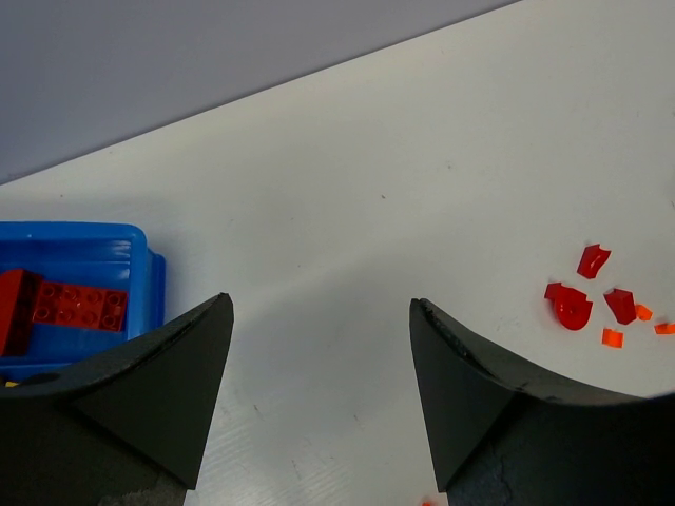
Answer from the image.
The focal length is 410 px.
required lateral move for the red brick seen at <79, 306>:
left
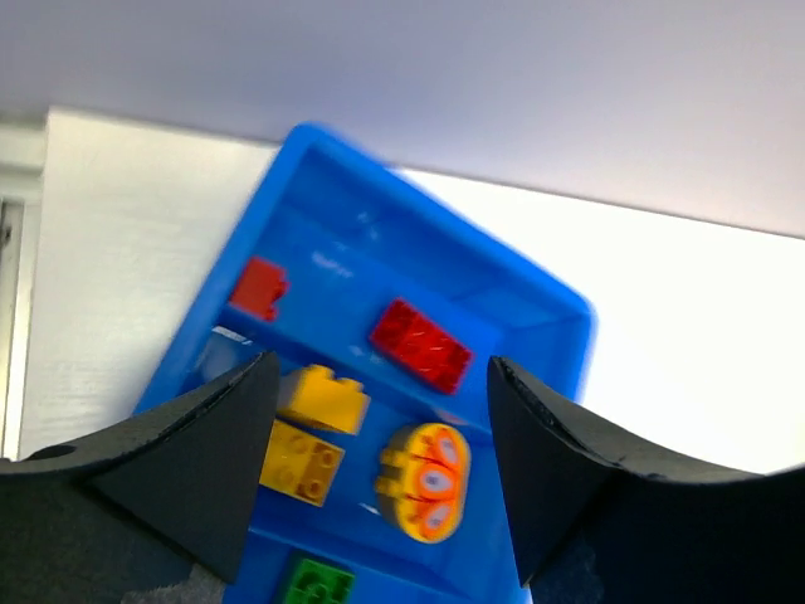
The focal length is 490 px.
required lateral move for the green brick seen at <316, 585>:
left
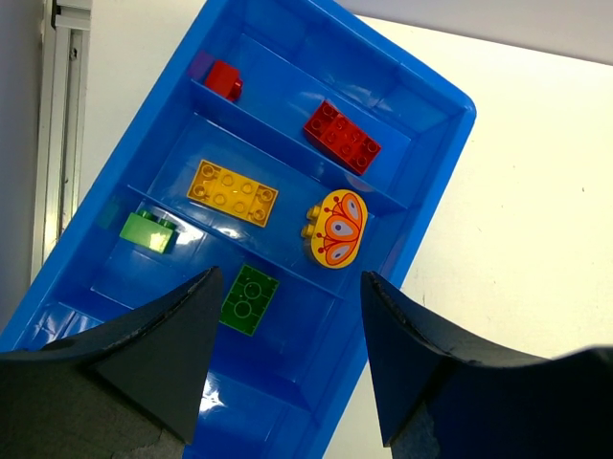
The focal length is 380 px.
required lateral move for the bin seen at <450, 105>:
right
